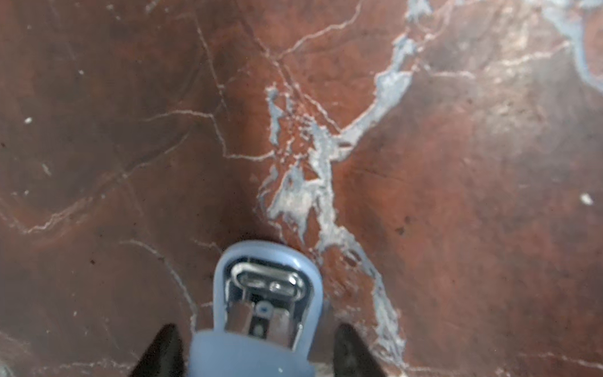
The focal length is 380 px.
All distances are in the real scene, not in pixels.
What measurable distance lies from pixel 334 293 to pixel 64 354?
100 millimetres

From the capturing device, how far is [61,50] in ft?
0.27

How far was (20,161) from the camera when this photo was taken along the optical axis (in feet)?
0.32

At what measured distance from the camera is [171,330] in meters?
0.09

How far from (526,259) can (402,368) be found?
1.76 inches

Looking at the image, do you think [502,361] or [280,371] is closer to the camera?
[280,371]

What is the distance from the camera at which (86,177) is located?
99mm

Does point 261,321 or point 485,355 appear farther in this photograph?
point 485,355

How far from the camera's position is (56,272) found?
11.7cm

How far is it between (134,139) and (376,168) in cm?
5.9

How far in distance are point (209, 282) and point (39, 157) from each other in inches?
2.24

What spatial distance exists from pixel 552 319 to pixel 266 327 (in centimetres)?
6.9

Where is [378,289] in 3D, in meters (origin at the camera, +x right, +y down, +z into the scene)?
(0.019, 0.023, 0.106)

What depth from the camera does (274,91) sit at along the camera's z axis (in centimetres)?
8.3

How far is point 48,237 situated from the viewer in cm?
11.1

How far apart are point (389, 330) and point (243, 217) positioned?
49 mm

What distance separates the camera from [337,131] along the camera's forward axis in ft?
0.28

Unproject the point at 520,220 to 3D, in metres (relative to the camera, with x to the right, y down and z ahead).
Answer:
(0.047, 0.006, 0.093)

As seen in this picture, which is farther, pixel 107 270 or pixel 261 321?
pixel 107 270

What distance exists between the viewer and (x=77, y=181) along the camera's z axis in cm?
10.0

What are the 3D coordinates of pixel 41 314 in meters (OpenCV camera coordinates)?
(-0.088, 0.039, 0.127)
